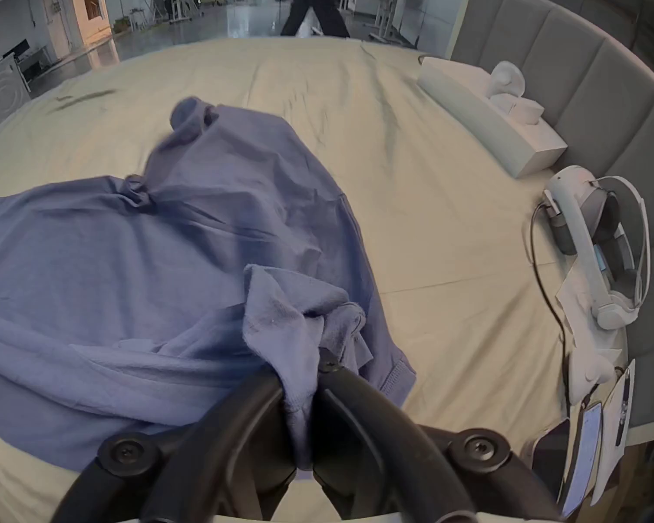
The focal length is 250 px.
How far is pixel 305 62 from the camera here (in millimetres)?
386

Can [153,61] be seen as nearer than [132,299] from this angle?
No

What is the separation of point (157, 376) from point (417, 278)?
20.1 cm

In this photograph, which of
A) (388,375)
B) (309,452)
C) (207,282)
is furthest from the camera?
(207,282)

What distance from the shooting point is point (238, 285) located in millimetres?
171

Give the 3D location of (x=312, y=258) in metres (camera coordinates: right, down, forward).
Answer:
(-0.010, -0.002, 0.185)

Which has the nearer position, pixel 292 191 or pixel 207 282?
pixel 207 282

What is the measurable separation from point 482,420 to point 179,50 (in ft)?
2.944

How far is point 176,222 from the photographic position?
0.177m

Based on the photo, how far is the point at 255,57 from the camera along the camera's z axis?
384mm

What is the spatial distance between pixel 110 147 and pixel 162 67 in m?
0.322

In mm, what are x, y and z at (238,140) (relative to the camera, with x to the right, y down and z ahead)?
(-81, -113, 202)

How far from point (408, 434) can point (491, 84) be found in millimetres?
648

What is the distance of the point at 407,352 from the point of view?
169 mm

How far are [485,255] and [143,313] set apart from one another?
31.0cm

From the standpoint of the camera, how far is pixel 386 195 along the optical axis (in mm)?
235

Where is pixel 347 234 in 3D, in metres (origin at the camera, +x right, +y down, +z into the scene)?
(0.016, -0.022, 0.199)

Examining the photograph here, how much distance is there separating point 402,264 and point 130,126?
0.392 meters

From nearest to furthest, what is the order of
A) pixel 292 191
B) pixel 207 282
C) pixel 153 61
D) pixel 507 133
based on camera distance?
pixel 207 282 < pixel 292 191 < pixel 507 133 < pixel 153 61

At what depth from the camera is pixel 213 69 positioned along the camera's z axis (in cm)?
34.0

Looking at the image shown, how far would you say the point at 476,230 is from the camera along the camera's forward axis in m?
0.236

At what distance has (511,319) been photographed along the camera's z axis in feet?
0.638

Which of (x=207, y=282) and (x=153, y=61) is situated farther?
(x=153, y=61)
